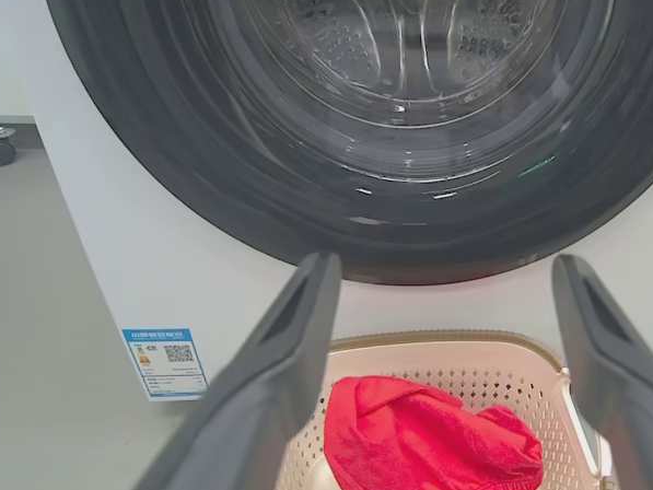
Tell me the distance between the surface at x=464, y=451 and the surface at x=153, y=28. Use metres.

0.410

Out of the surface at x=91, y=443 and the surface at x=464, y=451, which is closer in?

surface at x=464, y=451

What's the distance from my viewpoint to the surface at x=164, y=97? Use metres.

0.425

How far away does the surface at x=153, y=28 sit from the point where this was shot? Use metres.

0.406

How far away does the surface at x=150, y=373 sit from the point where this was shot? Use metres.

0.639

What's the 3D distance the surface at x=164, y=97 to the surface at x=91, y=443? Use metres.

0.423

How far away does the surface at x=35, y=433 sit from the point where this was shot? Use metres.

0.682

How much is the distance from the surface at x=72, y=351 to the surface at x=35, y=433? Use metres.

0.125

